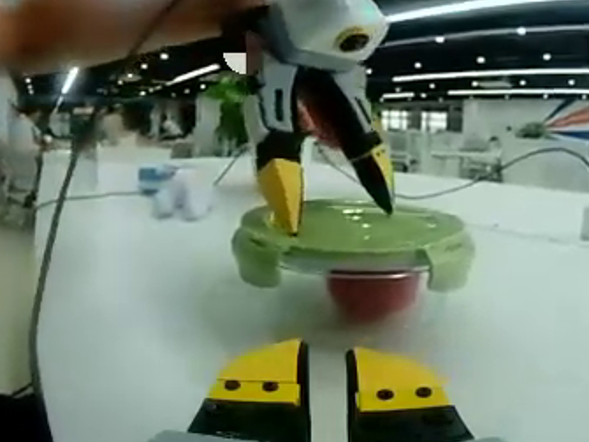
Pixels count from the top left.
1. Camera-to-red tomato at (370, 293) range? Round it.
0.26m
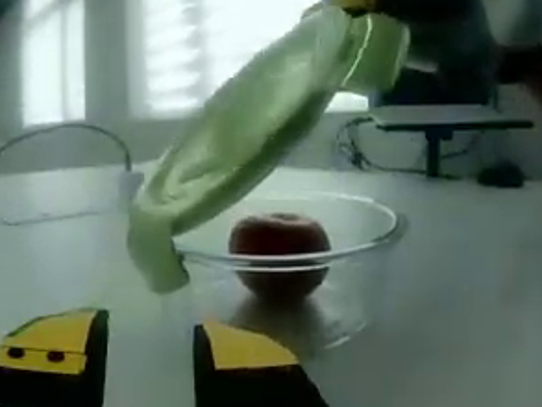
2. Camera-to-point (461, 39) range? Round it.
0.23m
